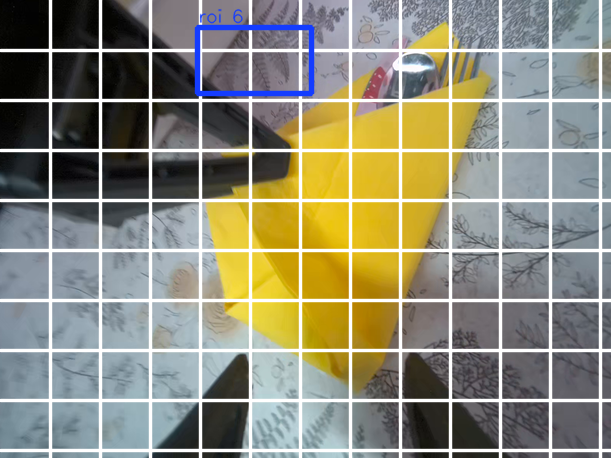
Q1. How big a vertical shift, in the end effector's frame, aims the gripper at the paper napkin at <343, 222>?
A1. up by 3cm

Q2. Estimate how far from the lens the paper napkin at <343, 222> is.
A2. about 12cm

